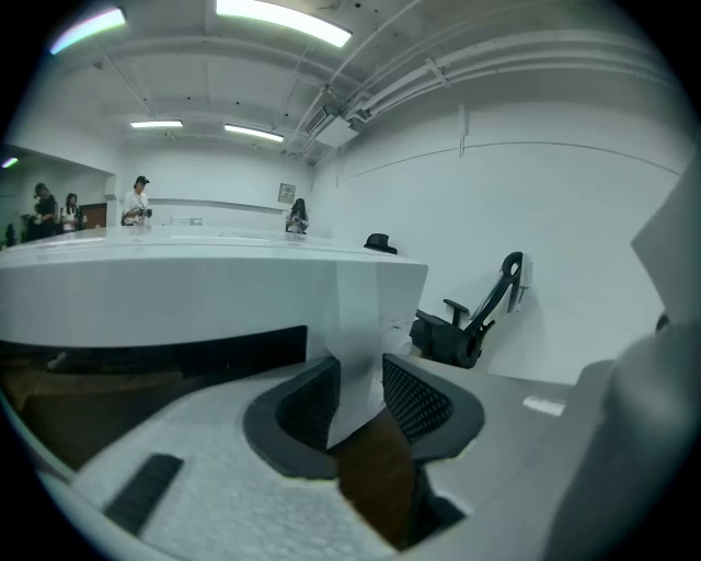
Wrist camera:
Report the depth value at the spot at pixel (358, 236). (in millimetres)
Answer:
2603 mm or so.
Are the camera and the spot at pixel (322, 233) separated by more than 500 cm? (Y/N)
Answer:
N.
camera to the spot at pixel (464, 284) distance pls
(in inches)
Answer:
It's about 52.6 in away.
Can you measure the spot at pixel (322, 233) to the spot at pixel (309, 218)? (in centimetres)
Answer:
Around 104.4 cm, point to point.
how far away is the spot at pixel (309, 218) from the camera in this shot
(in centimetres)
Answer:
About 431.0 cm.
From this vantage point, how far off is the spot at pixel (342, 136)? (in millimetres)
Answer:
The spot at pixel (342, 136) sits about 2445 mm away.
